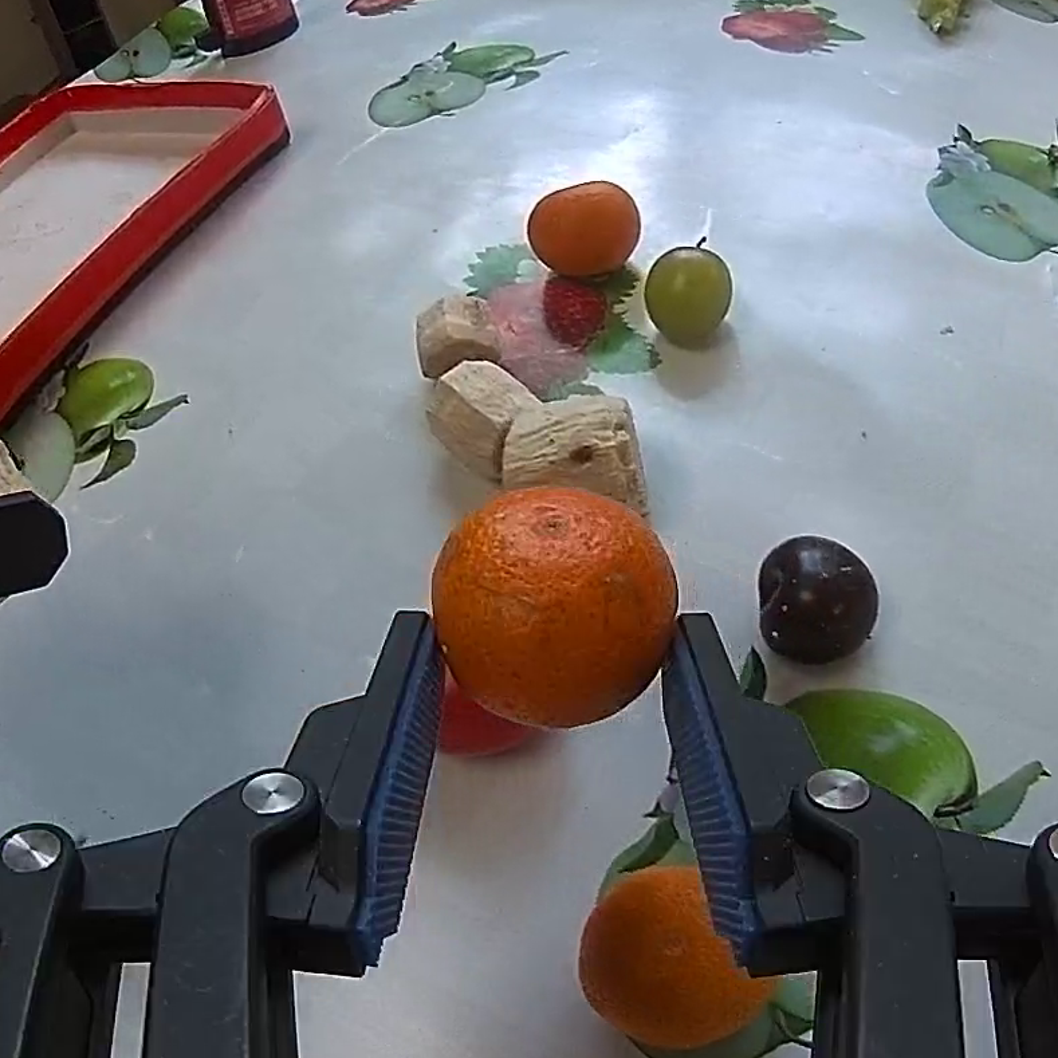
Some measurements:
in the frame, does the orange at (554, 608) sit left or right of the dark plum?
left
Is the dark plum at a larger or smaller distance from the camera than the orange at (554, 608)? Say farther or closer.
farther
If the gripper fingers can only open to 7 cm, is the orange at (554, 608) narrow enough to fit between them?
yes
